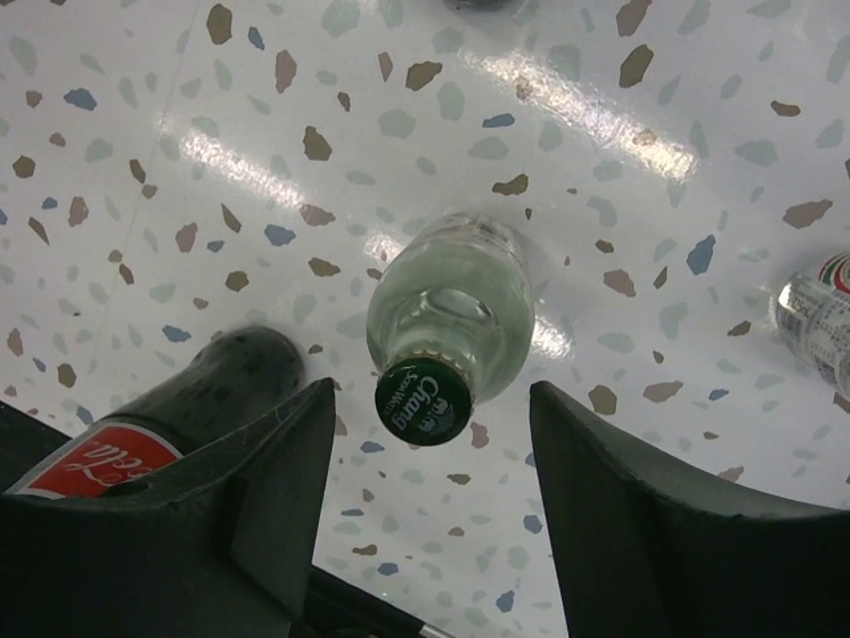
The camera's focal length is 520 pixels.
Robot, how far are your fingertips from the bottle at (449, 324)? Report lengths in centimeters. No need to be exact.
2
distance camera the green cap at (423, 399)
Report lengths in centimeters. No need to be exact.
14
